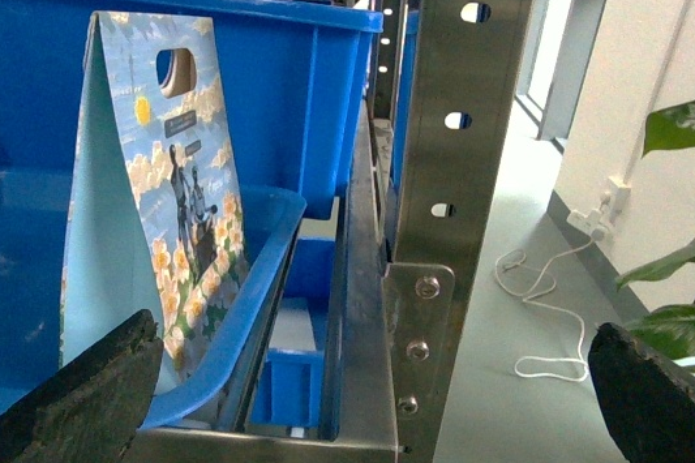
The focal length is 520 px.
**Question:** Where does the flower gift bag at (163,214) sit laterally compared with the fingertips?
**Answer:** Left by 3.1 in.

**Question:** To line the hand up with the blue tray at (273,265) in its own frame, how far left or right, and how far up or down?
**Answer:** Left by 1.6 in / down by 3.9 in.

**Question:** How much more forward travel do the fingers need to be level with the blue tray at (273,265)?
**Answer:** 6.1 in.

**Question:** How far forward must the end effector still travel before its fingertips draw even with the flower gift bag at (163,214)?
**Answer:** 4.2 in.

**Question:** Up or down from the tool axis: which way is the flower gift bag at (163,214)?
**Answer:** Down.

